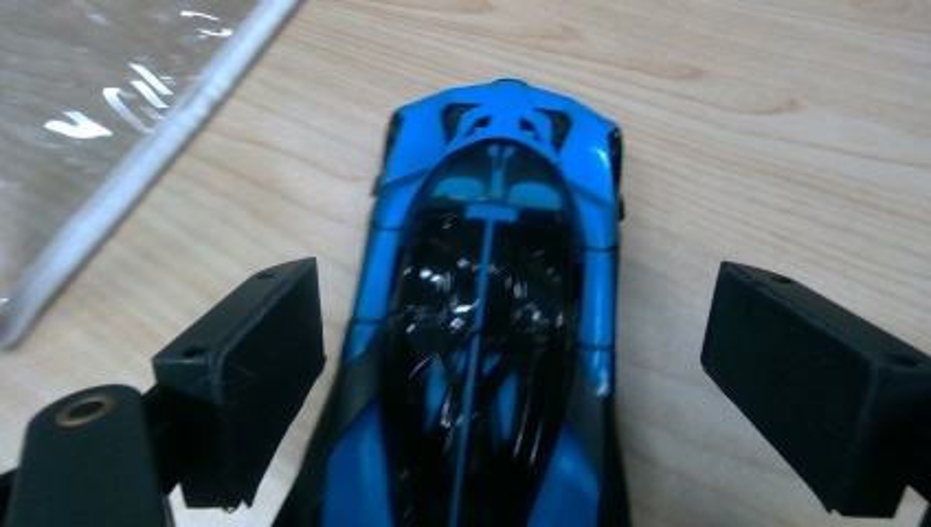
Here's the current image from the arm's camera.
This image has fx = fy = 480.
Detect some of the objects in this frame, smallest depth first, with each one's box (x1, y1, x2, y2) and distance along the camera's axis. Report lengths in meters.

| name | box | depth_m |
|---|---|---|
| blue toy car | [277, 79, 628, 527] | 0.099 |
| clear plastic bag | [0, 0, 299, 349] | 0.180 |

